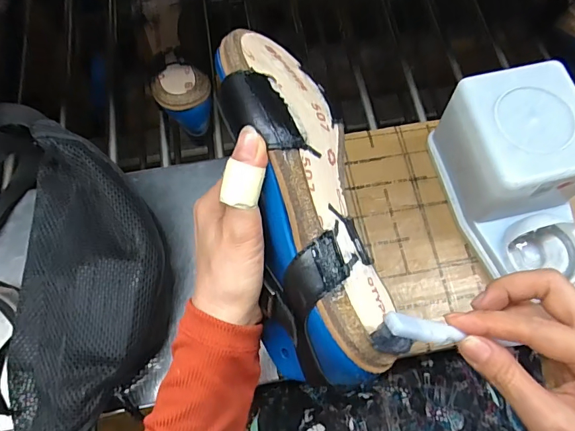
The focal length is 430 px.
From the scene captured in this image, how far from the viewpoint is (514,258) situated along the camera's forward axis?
0.380 metres

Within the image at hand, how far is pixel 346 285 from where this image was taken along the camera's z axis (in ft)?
0.773

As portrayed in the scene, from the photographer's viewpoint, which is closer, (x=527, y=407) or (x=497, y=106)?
(x=527, y=407)

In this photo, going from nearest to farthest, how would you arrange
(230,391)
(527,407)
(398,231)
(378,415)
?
(527,407), (230,391), (378,415), (398,231)

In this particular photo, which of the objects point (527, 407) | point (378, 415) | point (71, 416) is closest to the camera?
point (527, 407)

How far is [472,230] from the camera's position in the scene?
395 mm

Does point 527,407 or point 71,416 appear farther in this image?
point 71,416

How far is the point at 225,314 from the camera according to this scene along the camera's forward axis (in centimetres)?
24.5

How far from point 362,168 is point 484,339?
0.250 m

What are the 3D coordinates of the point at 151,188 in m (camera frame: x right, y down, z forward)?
(-0.145, -0.029, 0.465)

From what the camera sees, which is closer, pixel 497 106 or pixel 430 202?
pixel 497 106

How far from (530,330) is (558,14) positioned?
0.500m

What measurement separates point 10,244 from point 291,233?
0.356 metres

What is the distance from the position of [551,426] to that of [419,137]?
1.039 feet

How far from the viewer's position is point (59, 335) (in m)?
0.338

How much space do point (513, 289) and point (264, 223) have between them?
0.148m

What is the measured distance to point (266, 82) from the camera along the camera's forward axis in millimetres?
250

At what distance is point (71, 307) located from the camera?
1.108ft

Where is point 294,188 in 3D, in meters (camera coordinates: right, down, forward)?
(0.004, -0.015, 0.236)

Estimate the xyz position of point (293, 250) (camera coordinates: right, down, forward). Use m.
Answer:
(0.004, 0.020, 0.240)

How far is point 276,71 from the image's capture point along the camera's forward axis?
0.270m

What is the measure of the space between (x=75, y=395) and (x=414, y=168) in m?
0.363

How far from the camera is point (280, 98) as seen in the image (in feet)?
0.814
